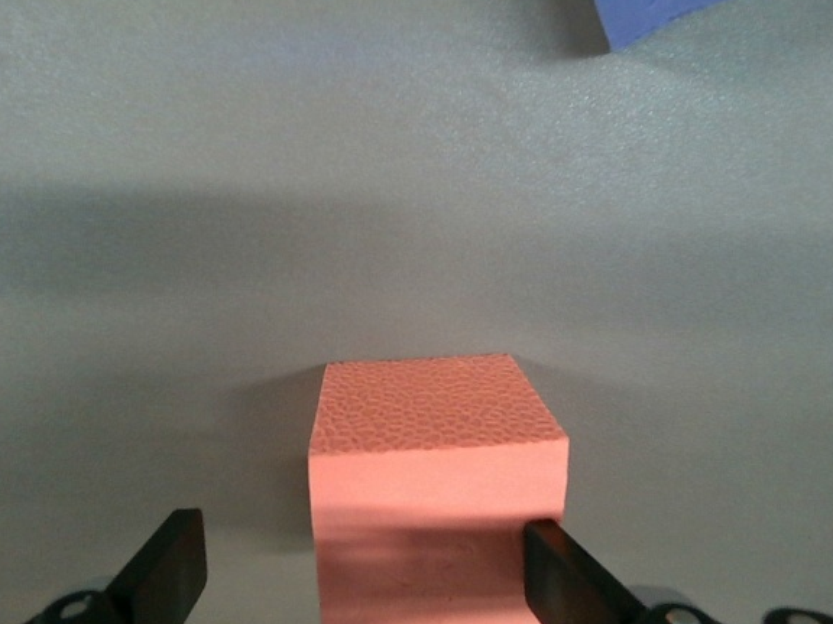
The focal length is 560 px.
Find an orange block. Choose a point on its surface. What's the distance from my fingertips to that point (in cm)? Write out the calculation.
Where the fingertips would meet: at (370, 513), depth ≈ 16.4 cm
Orange block: at (437, 452), depth ≈ 12.8 cm
Ahead = object depth - fingertip depth = 12.8 - 16.4 = -3.6 cm
Right of the fingertips ≈ 1.8 cm
Down from the fingertips ≈ -2.7 cm
Distance = sqrt(ahead^2 + right^2 + down^2) = sqrt((-3.6)^2 + 1.8^2 + (-2.7)^2) = 4.8 cm
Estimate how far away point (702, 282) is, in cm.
18.0
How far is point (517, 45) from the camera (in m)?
0.160
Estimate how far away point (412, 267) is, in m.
0.174
